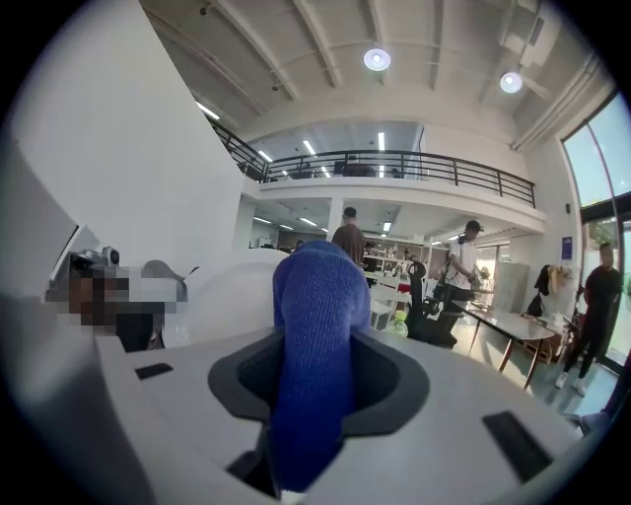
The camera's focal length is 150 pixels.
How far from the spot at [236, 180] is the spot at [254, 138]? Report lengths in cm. 425.6 cm
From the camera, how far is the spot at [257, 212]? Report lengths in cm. 581.1 cm
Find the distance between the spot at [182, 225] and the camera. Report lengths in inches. 49.3 in
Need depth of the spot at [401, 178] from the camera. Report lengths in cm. 281.9 cm
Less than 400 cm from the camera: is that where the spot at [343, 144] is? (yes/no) no
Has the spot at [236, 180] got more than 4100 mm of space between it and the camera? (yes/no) no
